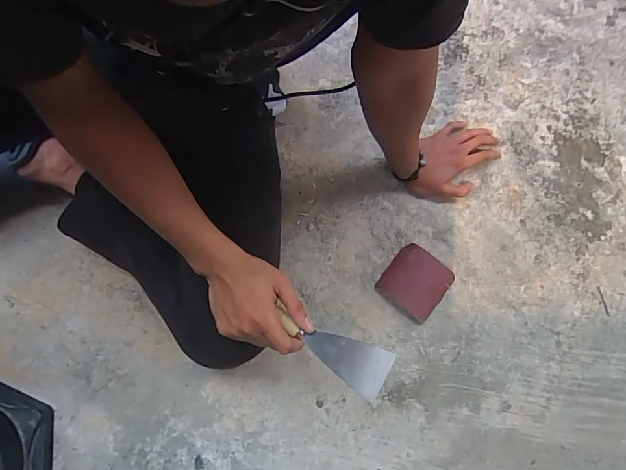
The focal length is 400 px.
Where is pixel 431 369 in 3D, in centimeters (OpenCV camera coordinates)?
(18.6, 21.2, 62.7)

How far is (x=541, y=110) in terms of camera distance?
2.373 ft

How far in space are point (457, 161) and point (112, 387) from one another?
65.8 centimetres

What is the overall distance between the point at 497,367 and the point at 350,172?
1.295 feet

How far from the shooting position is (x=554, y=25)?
758mm

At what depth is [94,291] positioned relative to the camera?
2.158ft

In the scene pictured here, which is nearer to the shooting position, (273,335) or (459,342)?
(273,335)

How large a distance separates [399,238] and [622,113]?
46.7cm

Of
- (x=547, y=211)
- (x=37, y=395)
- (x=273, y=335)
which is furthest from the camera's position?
(x=547, y=211)

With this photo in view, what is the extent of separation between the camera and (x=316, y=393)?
61.6 centimetres

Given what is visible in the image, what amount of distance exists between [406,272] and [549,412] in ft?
0.98

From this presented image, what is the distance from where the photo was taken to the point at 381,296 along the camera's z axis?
25.57 inches

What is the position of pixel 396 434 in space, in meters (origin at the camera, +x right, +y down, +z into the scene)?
(0.126, 0.302, 0.604)

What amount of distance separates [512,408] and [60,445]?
2.245 feet

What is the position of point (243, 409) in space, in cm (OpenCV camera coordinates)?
(-10.7, 26.9, 61.2)

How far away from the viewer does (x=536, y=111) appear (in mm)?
724

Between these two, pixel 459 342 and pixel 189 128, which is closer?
pixel 189 128

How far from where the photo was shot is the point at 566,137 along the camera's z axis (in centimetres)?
71.1

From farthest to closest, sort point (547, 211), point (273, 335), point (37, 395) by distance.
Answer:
point (547, 211) > point (37, 395) > point (273, 335)

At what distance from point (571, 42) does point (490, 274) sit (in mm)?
477

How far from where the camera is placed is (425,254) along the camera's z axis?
0.66 metres

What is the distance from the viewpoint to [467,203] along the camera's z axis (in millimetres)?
688

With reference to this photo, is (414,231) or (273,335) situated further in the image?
(414,231)
